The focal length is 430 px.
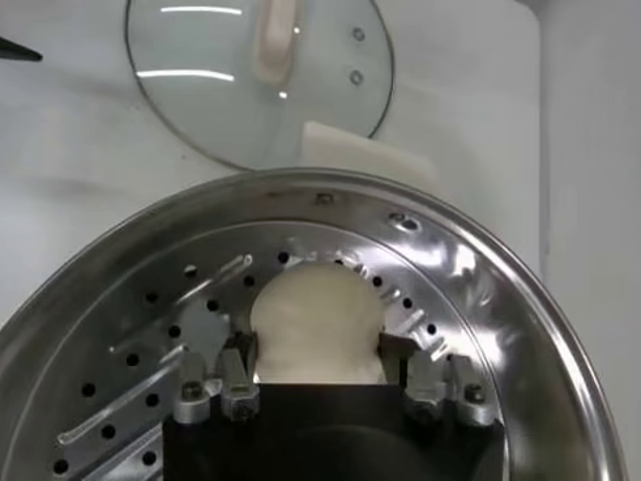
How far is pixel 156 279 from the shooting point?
0.236 m

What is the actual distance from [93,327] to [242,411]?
0.115 metres

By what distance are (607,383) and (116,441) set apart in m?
0.425

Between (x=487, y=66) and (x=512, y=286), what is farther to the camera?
(x=487, y=66)

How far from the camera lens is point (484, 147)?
50.3 cm

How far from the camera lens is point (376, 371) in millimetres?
217

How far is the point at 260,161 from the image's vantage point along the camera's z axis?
407 millimetres

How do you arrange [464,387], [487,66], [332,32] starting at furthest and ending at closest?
[487,66] > [332,32] > [464,387]

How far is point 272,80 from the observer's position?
15.82 inches

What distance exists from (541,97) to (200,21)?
16.45 inches

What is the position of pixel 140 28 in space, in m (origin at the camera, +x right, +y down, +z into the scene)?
(-0.173, -0.203, 0.400)

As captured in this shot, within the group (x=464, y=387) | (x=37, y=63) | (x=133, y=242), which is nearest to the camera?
(x=464, y=387)

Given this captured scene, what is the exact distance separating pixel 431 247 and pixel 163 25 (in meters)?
0.342

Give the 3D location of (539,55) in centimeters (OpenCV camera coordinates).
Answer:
(28.2, -23.7, 56.2)

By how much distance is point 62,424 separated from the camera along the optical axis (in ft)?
0.630

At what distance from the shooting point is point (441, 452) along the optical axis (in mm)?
133

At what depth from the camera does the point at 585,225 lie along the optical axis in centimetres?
46.8

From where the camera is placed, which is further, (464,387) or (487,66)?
(487,66)

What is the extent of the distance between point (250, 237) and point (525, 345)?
6.09 inches

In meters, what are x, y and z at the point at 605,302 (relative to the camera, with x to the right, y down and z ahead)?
(0.279, 0.061, 0.431)

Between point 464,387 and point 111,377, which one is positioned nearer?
point 464,387

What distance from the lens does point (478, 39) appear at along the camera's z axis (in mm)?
532

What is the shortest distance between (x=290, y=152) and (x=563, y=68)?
37.0 cm
